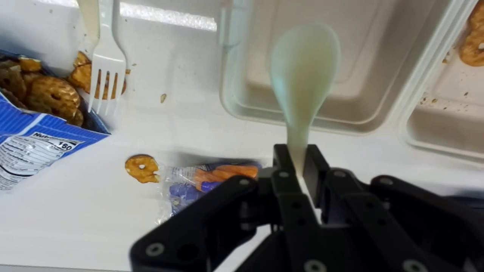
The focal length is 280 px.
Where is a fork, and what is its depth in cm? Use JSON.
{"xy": [108, 56], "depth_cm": 23.0}
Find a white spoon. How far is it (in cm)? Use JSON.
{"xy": [304, 57], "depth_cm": 15.3}
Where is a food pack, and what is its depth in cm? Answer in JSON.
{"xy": [39, 139], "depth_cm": 25.2}
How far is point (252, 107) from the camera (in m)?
0.238
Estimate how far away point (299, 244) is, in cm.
7.7
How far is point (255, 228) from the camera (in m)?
0.124
